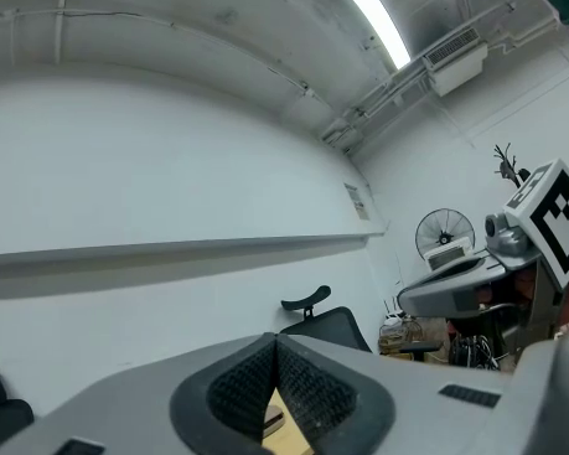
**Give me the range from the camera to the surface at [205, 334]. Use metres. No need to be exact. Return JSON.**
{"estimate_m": 0.8}

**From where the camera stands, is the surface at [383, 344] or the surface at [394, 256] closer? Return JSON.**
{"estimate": "surface at [383, 344]"}

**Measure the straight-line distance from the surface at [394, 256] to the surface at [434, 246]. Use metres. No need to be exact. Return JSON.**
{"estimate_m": 0.7}

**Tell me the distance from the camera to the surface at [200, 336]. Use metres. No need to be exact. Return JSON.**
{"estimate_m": 0.8}

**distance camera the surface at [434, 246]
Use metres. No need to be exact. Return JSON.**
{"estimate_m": 2.1}

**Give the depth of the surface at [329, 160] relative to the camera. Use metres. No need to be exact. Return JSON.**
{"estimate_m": 2.5}

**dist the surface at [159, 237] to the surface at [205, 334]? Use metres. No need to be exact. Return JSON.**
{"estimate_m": 0.5}

